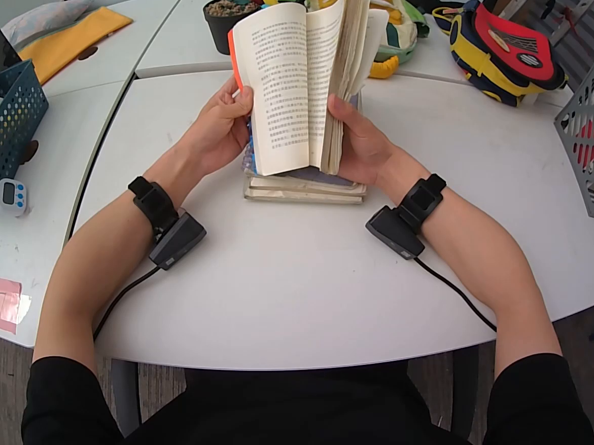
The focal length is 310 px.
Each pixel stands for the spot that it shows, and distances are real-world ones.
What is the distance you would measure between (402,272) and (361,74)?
23.5cm

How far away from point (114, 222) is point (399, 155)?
12.84 inches

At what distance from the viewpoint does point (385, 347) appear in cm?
31.6

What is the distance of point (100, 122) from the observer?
1.445 ft

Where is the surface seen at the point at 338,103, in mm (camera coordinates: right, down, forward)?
(39, -113, 279)

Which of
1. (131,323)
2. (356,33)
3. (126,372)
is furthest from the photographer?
(126,372)

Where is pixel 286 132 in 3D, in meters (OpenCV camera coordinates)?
(-0.012, -0.100, 0.337)

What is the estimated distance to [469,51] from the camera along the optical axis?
487mm

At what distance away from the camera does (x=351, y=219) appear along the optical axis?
38.3cm

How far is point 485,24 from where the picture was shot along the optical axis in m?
0.475

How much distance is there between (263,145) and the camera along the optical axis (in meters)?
0.350

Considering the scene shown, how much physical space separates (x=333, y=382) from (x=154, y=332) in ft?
0.680

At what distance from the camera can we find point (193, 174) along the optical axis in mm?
355

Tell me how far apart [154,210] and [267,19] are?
26.0 cm

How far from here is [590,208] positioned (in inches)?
15.60

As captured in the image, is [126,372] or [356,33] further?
[126,372]

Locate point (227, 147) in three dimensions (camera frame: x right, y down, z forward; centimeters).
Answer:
(-8.7, -9.2, 37.4)

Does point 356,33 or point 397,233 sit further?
point 397,233

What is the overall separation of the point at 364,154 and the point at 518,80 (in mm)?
420

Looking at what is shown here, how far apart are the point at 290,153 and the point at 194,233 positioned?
142mm

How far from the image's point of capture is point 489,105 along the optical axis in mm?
518

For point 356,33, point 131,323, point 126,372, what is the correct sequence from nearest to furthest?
point 356,33 < point 131,323 < point 126,372
